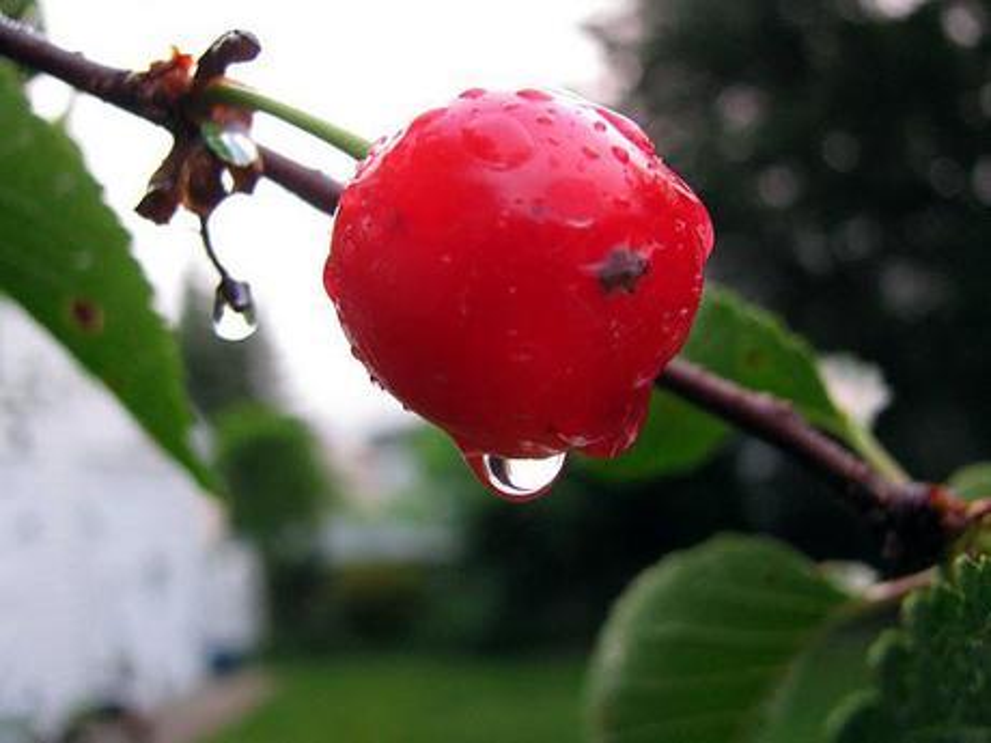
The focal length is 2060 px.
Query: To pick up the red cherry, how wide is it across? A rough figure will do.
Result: 19 mm.
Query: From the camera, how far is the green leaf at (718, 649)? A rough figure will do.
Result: 184 mm.
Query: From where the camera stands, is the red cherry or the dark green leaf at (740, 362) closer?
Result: The red cherry.
